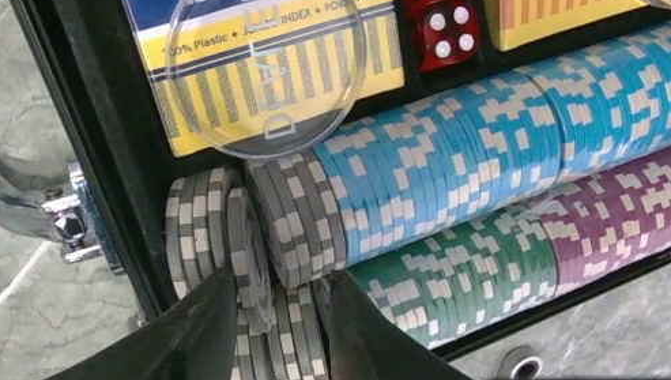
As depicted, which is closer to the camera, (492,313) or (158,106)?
(158,106)

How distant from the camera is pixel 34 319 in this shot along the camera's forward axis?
18.2cm

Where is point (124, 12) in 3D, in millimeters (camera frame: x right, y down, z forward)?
(-47, -39, 130)

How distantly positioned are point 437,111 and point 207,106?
0.209 feet

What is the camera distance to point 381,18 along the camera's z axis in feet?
0.51

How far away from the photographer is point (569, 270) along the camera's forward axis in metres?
0.19

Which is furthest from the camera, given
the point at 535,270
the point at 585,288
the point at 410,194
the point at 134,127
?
the point at 585,288

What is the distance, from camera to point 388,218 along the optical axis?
15.8 cm

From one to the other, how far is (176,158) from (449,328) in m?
0.10

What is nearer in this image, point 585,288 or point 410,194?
point 410,194

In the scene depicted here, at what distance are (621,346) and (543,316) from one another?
0.12m

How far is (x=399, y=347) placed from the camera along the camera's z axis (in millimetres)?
91

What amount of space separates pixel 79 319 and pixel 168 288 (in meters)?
0.06

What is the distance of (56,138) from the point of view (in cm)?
16.2

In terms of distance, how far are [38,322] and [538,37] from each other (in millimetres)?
178

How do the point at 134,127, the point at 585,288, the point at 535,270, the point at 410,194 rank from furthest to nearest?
1. the point at 585,288
2. the point at 535,270
3. the point at 410,194
4. the point at 134,127

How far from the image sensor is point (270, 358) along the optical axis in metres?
0.17

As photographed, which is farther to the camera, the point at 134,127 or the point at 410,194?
the point at 410,194

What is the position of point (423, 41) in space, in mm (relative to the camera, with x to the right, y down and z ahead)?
(24, -41, 165)

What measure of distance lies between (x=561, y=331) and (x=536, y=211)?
12.0 cm

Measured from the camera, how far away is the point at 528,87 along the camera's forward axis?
172 millimetres

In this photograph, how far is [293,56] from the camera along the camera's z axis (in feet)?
0.48

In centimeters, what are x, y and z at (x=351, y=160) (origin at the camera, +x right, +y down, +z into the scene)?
(0.4, -0.8, 15.6)
